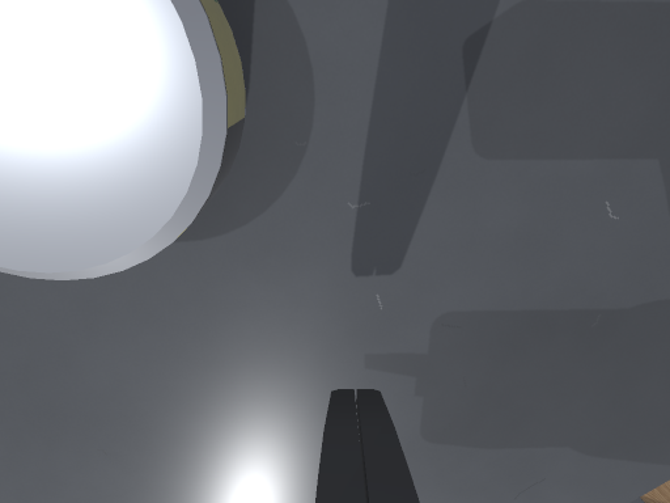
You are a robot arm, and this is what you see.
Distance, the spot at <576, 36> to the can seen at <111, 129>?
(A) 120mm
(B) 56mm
A

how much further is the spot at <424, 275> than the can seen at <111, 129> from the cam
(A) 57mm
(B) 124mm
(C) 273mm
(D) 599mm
A

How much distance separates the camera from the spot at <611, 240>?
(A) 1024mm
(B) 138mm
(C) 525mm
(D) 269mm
B

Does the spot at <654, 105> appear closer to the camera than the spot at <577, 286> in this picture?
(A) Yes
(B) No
A

